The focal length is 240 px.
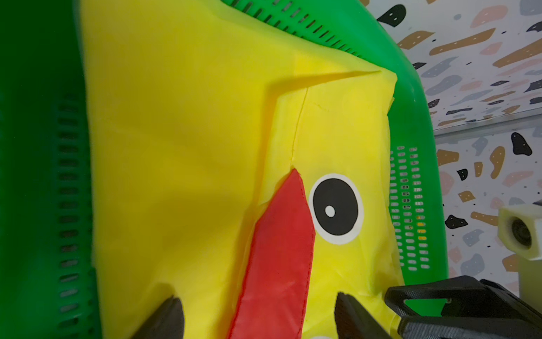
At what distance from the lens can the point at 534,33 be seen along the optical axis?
0.240 m

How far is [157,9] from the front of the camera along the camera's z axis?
8.4cm

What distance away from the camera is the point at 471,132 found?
0.563 meters

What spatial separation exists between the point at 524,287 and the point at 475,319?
0.228ft

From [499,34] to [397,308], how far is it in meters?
0.255

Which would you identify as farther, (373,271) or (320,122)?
(373,271)

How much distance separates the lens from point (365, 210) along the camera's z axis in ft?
0.588

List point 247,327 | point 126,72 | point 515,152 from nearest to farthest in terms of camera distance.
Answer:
point 126,72 < point 247,327 < point 515,152

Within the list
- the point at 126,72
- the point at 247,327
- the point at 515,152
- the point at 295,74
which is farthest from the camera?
the point at 515,152

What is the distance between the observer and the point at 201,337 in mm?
89

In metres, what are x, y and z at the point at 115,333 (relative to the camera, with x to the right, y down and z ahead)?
(-0.047, 0.046, 0.069)

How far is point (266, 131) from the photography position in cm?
12.0

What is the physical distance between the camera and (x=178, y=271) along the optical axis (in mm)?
82

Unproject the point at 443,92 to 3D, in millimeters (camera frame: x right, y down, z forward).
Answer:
(254, -106, 362)

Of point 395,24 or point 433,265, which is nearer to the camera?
point 395,24

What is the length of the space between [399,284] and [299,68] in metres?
0.197

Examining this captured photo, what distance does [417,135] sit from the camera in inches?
10.16

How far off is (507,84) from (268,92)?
41.9 cm

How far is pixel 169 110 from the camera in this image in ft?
0.287

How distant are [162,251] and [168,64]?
0.064 metres

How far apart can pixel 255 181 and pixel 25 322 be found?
0.370 feet

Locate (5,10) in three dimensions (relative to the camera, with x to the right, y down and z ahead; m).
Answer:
(-0.094, -0.053, 0.080)

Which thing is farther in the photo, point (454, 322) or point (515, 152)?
point (515, 152)
